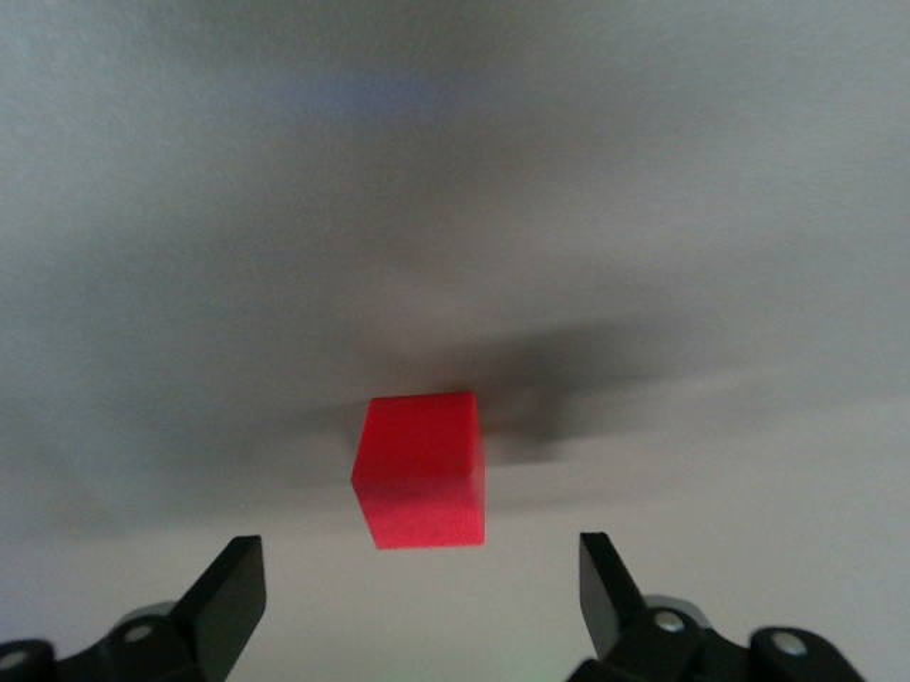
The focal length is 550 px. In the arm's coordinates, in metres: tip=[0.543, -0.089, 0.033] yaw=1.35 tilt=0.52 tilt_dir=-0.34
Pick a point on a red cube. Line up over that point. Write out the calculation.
Red cube: pixel (418, 468)
Where the gripper would land: (424, 525)
Gap right in the picture ≈ -0.001 m
Gap up in the picture ≈ 0.020 m
Picture right, in the arm's axes = (cos(yaw), sin(yaw)) = (cos(1.35), sin(1.35)) = (0.219, 0.976)
Picture up, in the arm's axes = (-sin(yaw), cos(yaw)) = (-0.976, 0.219)
Move = gap right × picture right + gap up × picture up = -0.001 × (0.219, 0.976) + 0.020 × (-0.976, 0.219) = (-0.020, 0.003) m
Goal = tip + move = (0.543, -0.089) + (-0.020, 0.003) = (0.523, -0.086) m
Distance to move = √((-0.020)² + 0.003²) = 0.02022 m
Lined up before moving (within 0.02 m)? 0.02022 ≥ 0.02, so no
